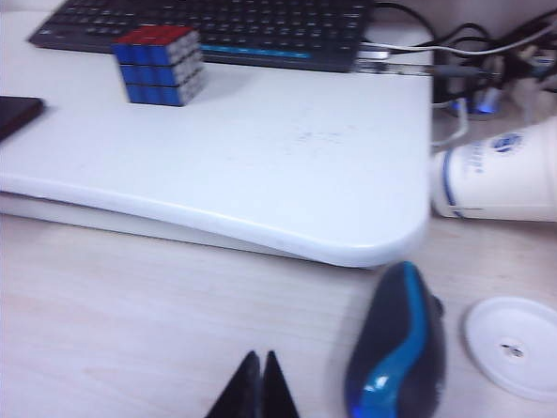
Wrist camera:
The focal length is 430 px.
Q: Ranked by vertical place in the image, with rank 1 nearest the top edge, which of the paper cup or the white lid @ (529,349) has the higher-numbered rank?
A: The white lid.
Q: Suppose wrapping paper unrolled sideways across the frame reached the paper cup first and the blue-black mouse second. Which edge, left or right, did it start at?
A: Right.
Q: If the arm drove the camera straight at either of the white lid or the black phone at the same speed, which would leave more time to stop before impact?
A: The black phone.
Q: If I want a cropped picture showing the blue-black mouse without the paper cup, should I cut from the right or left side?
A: Right.
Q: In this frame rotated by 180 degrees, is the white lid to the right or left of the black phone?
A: Left.
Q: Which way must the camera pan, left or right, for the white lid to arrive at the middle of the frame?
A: Right.
